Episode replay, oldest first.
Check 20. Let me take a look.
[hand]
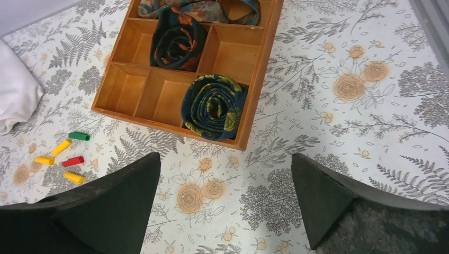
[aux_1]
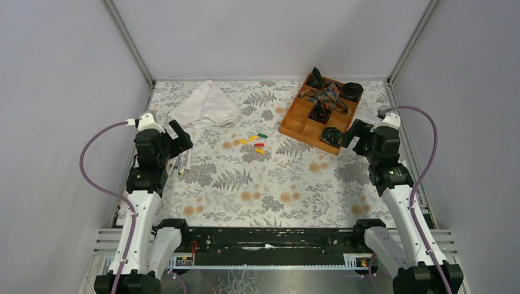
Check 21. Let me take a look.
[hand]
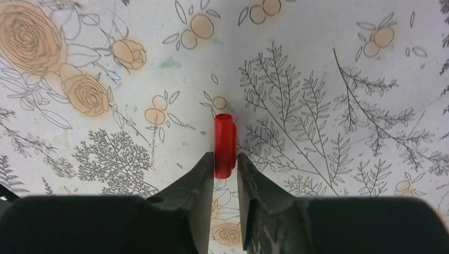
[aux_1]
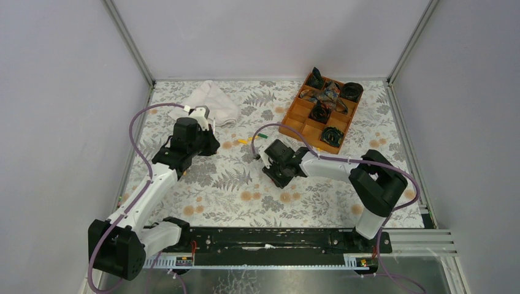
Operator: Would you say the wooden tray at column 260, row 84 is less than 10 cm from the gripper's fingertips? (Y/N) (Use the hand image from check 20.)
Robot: N
